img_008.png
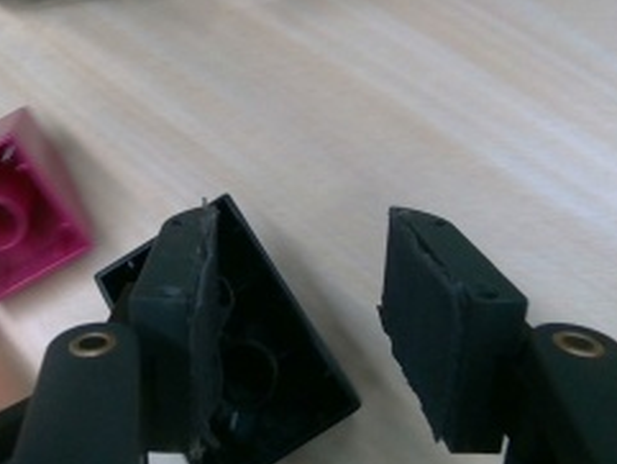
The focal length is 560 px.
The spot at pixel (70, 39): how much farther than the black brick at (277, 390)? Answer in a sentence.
It's 5.5 centimetres deeper.
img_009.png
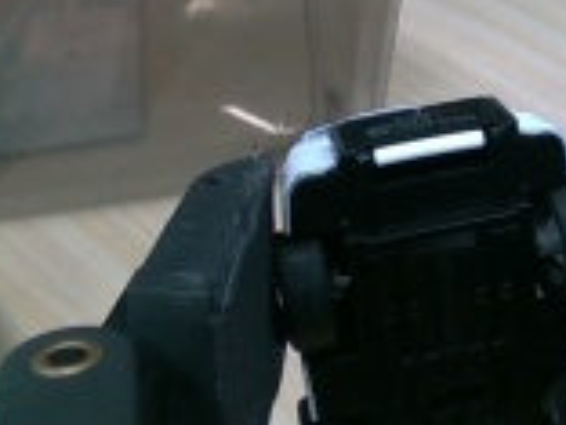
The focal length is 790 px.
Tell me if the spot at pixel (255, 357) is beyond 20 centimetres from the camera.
no
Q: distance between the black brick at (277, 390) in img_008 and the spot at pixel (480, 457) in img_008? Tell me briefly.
Best guess: 4.8 centimetres.
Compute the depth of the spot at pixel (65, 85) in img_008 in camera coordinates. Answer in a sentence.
The camera is 14.9 centimetres from the spot at pixel (65, 85) in img_008.
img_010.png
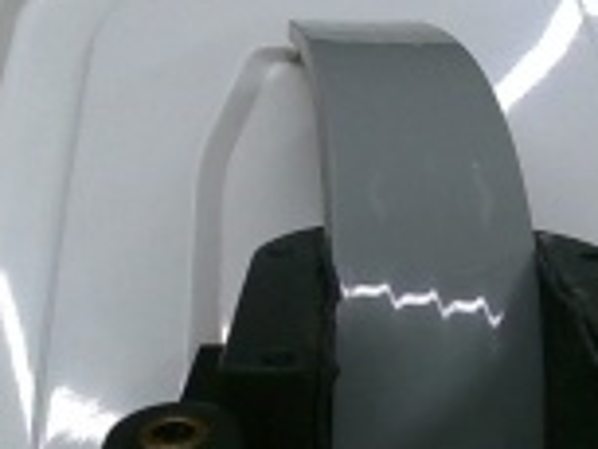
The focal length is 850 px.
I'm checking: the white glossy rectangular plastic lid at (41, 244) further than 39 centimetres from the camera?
no
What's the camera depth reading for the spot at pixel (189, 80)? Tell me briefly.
17.6 centimetres from the camera.
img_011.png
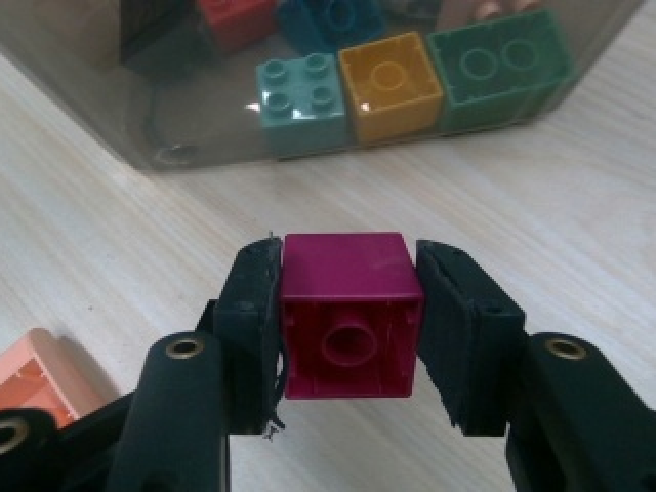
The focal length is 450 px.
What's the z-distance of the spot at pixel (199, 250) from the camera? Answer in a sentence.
It's 17.3 centimetres away.
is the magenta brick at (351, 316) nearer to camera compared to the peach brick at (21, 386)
yes
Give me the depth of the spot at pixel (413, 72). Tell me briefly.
Maybe 16.8 centimetres.
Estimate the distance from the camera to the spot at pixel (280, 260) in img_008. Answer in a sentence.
The depth is 13.2 centimetres.
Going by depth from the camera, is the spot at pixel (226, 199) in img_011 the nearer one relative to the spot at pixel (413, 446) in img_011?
no
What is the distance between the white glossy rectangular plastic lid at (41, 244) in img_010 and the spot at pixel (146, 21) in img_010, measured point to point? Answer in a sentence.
That's roughly 5.5 centimetres.
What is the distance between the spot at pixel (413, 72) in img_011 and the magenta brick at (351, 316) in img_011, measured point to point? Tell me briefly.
Around 11.3 centimetres.
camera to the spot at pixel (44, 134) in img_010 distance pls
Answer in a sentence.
It's about 17.1 centimetres away.
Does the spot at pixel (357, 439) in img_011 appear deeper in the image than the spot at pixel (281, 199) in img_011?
no
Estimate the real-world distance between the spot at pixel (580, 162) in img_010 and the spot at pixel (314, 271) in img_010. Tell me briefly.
Looks like 8.6 centimetres.
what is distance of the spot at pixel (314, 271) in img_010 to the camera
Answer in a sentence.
I'd say 9.3 centimetres.
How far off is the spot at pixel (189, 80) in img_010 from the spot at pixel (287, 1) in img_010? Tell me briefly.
Somewhere around 2.8 centimetres.
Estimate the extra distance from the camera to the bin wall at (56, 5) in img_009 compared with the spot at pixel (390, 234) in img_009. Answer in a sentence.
It's 6.5 centimetres deeper.
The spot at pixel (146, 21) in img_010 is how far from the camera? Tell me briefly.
Roughly 18.4 centimetres from the viewpoint.
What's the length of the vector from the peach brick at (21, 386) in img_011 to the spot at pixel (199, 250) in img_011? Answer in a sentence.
They're about 7.3 centimetres apart.
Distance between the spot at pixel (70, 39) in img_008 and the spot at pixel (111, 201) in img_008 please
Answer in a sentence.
My estimate is 5.3 centimetres.
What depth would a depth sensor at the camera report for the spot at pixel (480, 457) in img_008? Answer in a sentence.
It's about 11.7 centimetres away.
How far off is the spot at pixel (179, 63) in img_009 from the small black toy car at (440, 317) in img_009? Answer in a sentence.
That's roughly 10.7 centimetres.
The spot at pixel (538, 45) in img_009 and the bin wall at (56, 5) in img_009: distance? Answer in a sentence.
It comes to 16.8 centimetres.
